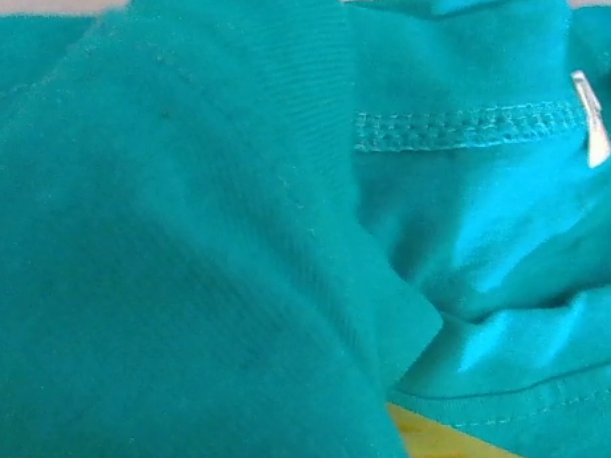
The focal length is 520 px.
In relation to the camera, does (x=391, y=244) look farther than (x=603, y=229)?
No

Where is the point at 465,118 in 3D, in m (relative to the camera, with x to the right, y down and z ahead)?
(0.033, -0.022, 0.105)

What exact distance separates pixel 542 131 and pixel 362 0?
52 mm

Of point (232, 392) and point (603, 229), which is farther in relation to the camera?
point (603, 229)

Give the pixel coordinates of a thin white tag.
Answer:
(594,115)

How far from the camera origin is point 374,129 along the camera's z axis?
0.340 ft

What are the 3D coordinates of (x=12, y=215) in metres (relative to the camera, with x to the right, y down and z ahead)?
(-0.032, -0.002, 0.057)

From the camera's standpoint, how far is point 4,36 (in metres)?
0.072

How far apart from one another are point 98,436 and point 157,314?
0.51 inches

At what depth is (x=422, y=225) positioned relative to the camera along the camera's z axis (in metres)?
0.103

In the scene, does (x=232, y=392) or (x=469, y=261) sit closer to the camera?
(x=232, y=392)

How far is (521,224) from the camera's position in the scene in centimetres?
11.4

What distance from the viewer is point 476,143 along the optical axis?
0.343 feet

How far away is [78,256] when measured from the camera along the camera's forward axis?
5.6cm

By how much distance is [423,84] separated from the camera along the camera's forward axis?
0.107 meters

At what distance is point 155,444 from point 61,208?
0.088 ft

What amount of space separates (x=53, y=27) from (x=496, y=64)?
86 mm

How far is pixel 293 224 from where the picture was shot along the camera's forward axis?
6.1cm
